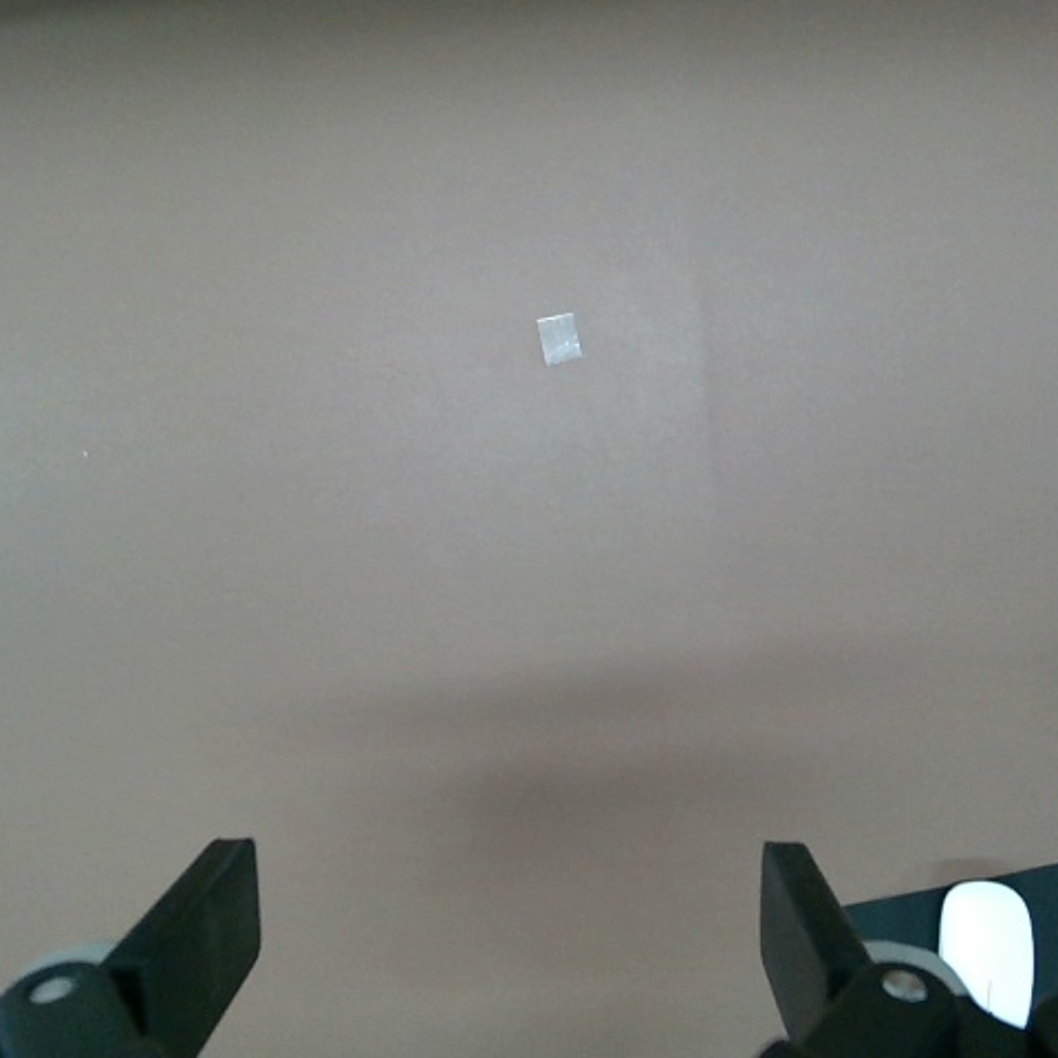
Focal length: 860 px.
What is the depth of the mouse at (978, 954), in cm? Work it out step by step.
True span ≈ 5.8 cm
Edge pixels: (940, 954), (1032, 954)
Span in the image = 1032 - 940 = 92 px
Depth = focal length · true span / span in the image = 860 · 5.8 / 92 = 54.2 cm
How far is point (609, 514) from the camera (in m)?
0.557
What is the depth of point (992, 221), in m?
0.536
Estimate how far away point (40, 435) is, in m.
0.570
